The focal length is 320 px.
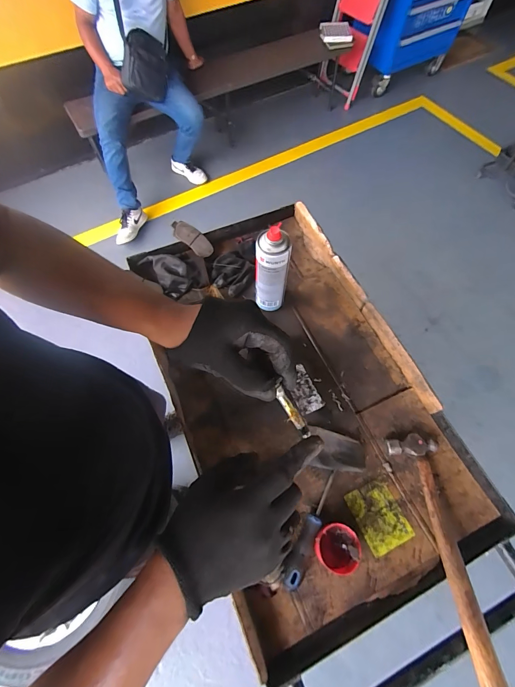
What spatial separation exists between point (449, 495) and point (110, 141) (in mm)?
1945

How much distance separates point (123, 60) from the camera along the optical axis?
1.44 metres

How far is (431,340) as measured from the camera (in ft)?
5.15

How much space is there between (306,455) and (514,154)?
235.0cm

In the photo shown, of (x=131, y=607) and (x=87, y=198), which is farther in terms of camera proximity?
(x=87, y=198)

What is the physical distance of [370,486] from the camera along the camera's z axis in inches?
23.07

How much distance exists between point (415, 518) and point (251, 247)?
63.8cm

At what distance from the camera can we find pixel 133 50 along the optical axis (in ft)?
4.61

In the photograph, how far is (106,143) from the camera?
61.19 inches

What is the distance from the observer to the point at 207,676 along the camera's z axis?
1.07 meters

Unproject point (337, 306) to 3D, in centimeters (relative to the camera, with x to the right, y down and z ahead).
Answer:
(18.2, -8.6, 71.9)

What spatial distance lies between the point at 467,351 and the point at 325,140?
1.58 meters

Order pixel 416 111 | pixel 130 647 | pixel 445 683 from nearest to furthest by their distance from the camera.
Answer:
pixel 130 647
pixel 445 683
pixel 416 111

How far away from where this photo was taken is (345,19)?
179.2 centimetres

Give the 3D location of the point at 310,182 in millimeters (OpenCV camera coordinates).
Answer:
(355, -1077, 2059)

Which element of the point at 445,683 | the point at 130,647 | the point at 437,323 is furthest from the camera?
the point at 437,323

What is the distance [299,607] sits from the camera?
51.7cm

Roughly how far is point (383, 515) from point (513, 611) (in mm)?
212

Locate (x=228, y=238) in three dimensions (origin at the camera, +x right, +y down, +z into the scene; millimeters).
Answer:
(-74, -272, 806)

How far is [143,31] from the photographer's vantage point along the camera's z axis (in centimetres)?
138.4

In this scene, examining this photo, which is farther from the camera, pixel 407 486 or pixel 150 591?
pixel 407 486

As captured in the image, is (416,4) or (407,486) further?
(416,4)

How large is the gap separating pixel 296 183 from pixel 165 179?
0.86 metres
